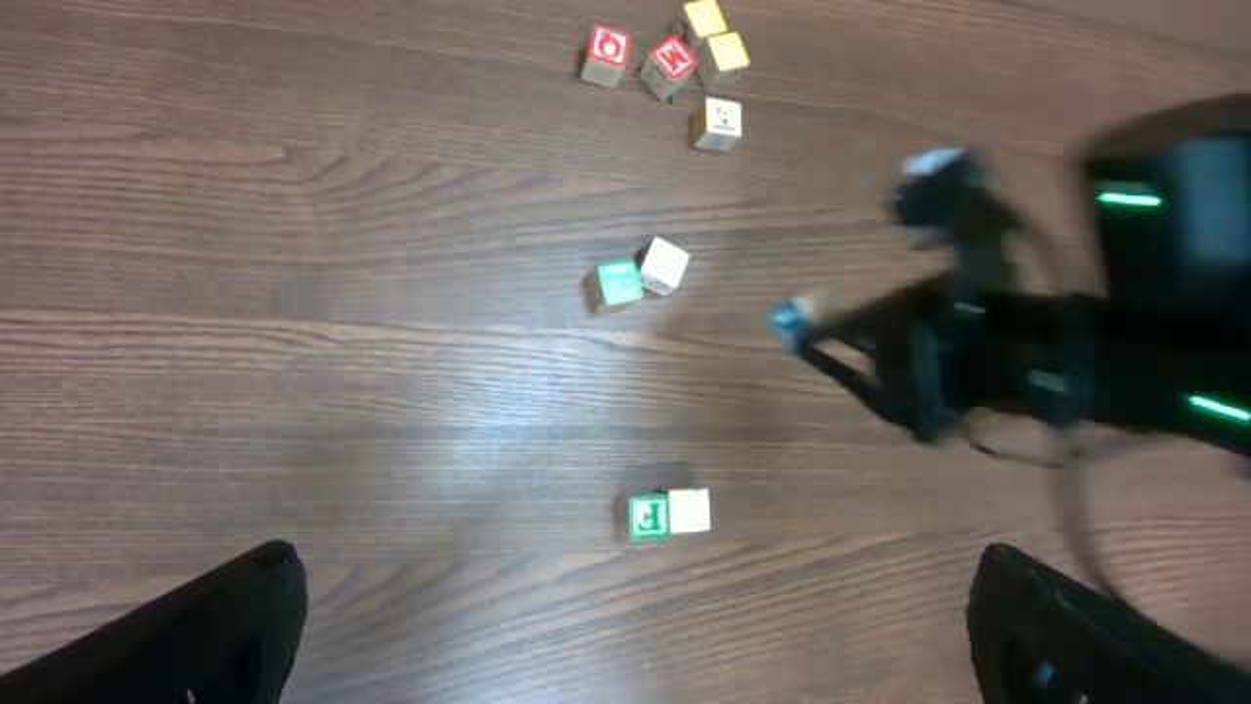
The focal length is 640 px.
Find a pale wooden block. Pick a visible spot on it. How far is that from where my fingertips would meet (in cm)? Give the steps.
Where the fingertips would meet: at (621, 578), depth ≈ 9.5 cm
Pale wooden block: at (724, 51), depth ≈ 51.7 cm
Ahead = object depth - fingertip depth = 51.7 - 9.5 = 42.2 cm
Right of the fingertips ≈ 7.9 cm
Down from the fingertips ≈ -28.0 cm
Straight-line distance = sqrt(ahead^2 + right^2 + down^2) = sqrt(42.2^2 + 7.9^2 + (-28.0)^2) = 51.3 cm
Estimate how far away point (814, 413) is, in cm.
53.1
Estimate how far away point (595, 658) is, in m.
0.451
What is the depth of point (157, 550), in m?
0.382
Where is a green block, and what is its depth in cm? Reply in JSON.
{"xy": [649, 507], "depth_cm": 44.6}
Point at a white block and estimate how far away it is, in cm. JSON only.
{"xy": [689, 499], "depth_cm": 45.5}
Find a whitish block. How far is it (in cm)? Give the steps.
Location: (718, 118)
Edges: (717, 98), (717, 149)
Apparent span = 149 - 98 = 51 px
Actual span ≈ 3.9 cm
Depth = focal length * actual span / apparent span = 640 * 3.9 / 51 = 48.9 cm
